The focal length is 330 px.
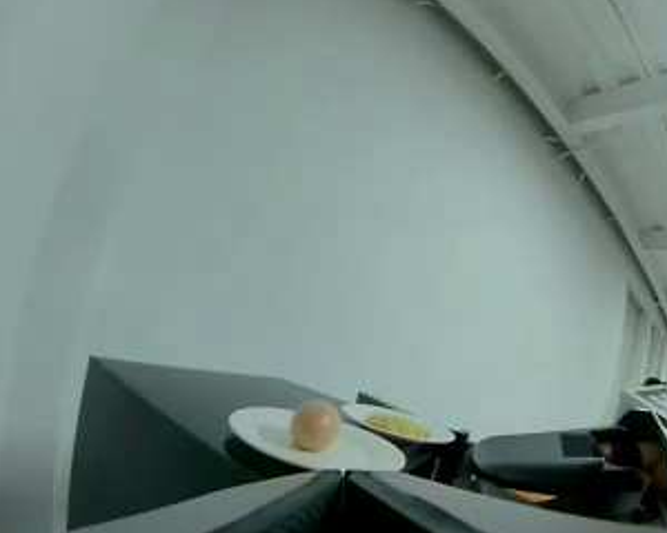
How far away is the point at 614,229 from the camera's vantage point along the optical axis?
95.67 inches

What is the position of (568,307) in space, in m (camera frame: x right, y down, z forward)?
(1.519, 0.235, 1.899)

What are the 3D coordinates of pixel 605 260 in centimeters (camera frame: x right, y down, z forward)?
(219.2, -9.9, 228.0)

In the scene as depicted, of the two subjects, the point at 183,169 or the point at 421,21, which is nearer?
the point at 183,169

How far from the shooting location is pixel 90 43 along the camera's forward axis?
2.311ft

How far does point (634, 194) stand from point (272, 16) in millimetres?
2921

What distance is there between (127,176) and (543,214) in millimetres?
2012

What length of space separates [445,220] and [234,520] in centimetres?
138.6

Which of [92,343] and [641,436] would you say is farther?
[92,343]

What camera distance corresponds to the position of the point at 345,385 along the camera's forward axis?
105.5 centimetres

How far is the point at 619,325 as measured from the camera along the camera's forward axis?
243.4cm

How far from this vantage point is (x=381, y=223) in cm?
116.9

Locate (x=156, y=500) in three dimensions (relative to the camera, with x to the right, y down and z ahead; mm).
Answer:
(-151, 194, 223)

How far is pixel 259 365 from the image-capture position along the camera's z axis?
2.996ft

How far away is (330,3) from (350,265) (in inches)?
39.58

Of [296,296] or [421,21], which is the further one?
[421,21]

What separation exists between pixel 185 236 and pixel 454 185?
1.085 meters

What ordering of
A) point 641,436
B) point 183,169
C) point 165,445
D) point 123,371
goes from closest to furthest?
point 641,436, point 165,445, point 123,371, point 183,169

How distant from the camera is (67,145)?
0.683m

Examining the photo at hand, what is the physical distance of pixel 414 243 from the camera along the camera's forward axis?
124.3 cm

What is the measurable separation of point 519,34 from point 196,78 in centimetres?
164.9

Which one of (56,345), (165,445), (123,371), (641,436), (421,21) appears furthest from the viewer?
(421,21)

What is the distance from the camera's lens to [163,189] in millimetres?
813
